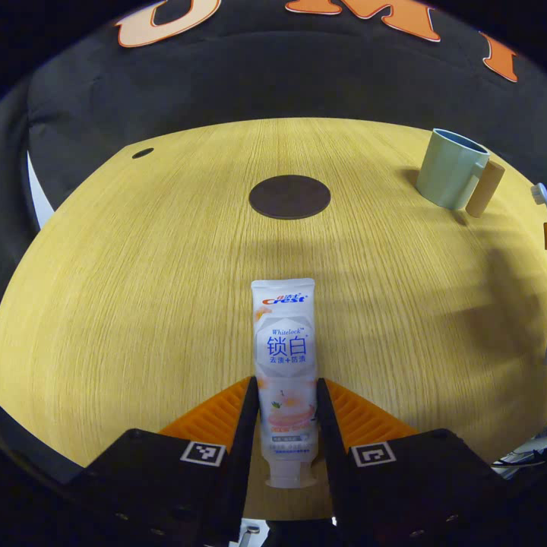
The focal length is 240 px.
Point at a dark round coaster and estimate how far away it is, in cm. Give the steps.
Position in the image: (289, 196)
Endpoints: (248, 197), (330, 197)
Apparent size = 330 - 248 = 82 px
Real size ≈ 9.6 cm
Depth = focal length × real size / apparent size = 240 × 9.6 / 82 = 28.1 cm
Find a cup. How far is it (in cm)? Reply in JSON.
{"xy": [455, 160], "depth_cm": 19.8}
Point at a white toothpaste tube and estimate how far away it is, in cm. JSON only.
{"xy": [286, 369], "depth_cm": 12.2}
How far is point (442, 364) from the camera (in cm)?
15.2
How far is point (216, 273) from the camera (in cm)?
21.1
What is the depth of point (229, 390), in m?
0.122
